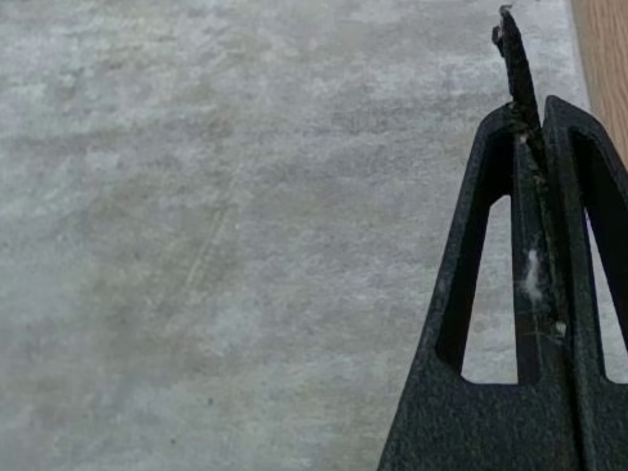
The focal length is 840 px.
From where the picture was taken, the spot at pixel (426, 3) is about 1163 mm away.
Straight-line distance, the spot at pixel (427, 68) to the spot at pixel (426, 3): 137 mm.
A string stretched from the spot at pixel (58, 62) to the spot at pixel (228, 80) would measure 256 mm.
Going straight from the spot at pixel (314, 422) to the spot at pixel (30, 116) covers 607 mm.
Seen from the camera, the spot at pixel (314, 422) lies at a depth of 829 mm.
The spot at pixel (427, 68) is at a depth of 1084 mm.
